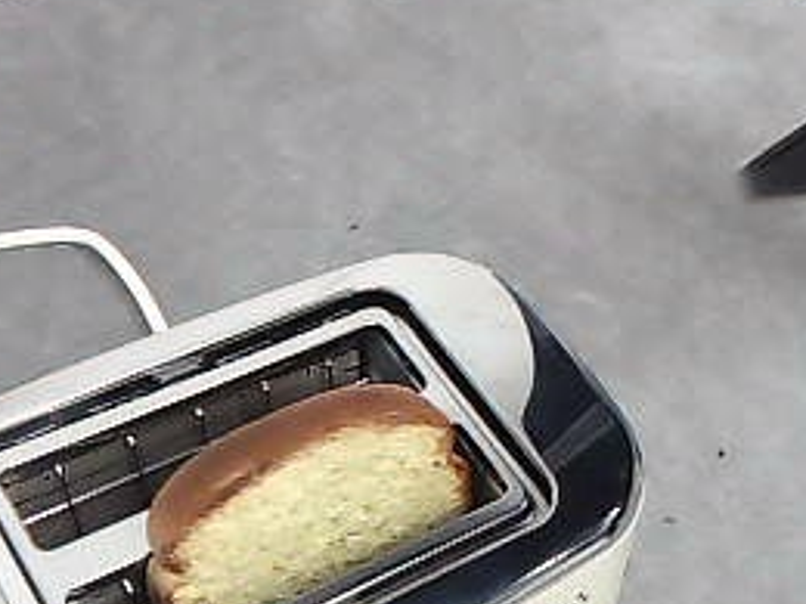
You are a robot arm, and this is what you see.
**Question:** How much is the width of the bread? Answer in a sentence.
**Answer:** I'd say 2.1 in.

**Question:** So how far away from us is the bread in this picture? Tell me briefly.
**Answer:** Roughly 16.8 in from the viewpoint.

